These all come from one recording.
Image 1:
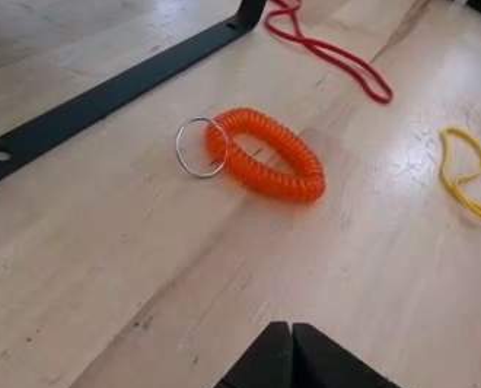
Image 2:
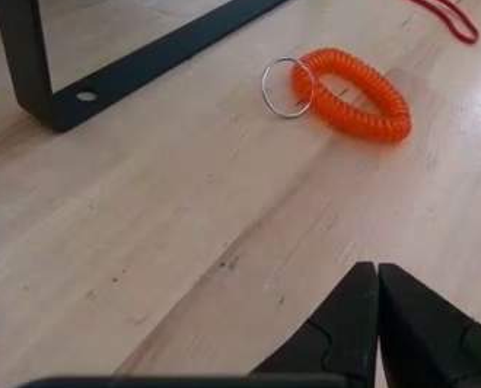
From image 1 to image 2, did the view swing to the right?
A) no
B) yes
A)

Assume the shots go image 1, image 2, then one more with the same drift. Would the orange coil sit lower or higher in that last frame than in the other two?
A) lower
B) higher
B)

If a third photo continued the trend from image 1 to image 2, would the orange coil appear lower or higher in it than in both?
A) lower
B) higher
B)

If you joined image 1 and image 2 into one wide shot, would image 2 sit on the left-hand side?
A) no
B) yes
B)

